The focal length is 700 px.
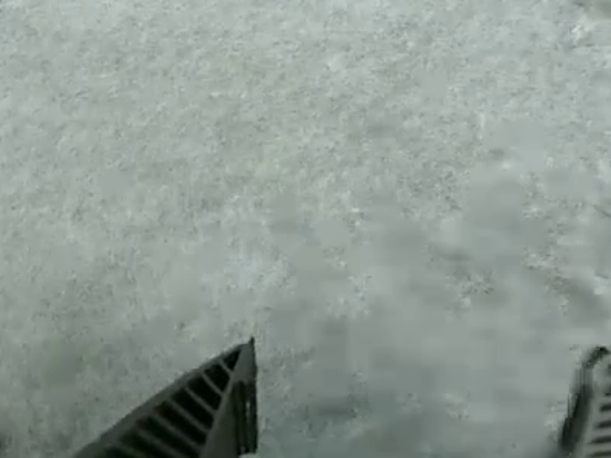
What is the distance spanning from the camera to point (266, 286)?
0.21 m

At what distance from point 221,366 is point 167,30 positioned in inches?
7.02

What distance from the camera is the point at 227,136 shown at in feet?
0.78

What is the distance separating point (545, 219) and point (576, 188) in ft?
0.04

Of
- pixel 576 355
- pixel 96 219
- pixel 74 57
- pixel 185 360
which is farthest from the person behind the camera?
pixel 74 57

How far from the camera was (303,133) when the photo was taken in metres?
0.23

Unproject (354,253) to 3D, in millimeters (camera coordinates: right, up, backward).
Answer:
(15, -7, -210)

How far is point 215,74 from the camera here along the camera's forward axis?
0.815 ft

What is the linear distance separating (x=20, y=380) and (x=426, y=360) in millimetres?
127

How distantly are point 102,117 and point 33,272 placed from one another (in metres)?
0.06

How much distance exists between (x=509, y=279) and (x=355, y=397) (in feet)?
0.18

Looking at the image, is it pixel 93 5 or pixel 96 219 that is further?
pixel 93 5

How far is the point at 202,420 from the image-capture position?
0.11 metres

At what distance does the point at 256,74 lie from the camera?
0.24m

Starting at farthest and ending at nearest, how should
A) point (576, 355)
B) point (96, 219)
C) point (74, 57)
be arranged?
point (74, 57) → point (96, 219) → point (576, 355)

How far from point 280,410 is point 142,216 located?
0.267ft

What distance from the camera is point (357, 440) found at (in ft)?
0.62

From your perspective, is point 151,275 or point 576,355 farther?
point 151,275

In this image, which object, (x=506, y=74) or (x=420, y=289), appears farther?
(x=506, y=74)

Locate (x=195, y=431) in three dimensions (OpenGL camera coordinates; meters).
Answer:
(-0.016, -0.030, -0.102)

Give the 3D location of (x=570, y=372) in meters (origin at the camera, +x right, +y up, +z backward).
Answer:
(0.069, -0.038, -0.183)

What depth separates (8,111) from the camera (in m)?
0.27

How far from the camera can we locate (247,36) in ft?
0.83
